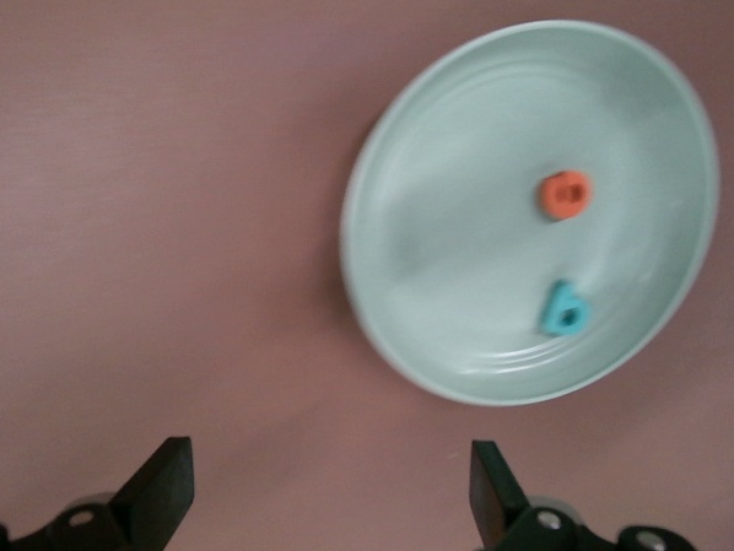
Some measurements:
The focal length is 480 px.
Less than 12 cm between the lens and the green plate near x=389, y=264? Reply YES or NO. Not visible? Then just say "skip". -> NO.
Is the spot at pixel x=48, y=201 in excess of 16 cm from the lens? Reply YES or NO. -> YES.
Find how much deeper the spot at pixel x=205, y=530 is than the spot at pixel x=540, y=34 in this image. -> 9.3 cm.
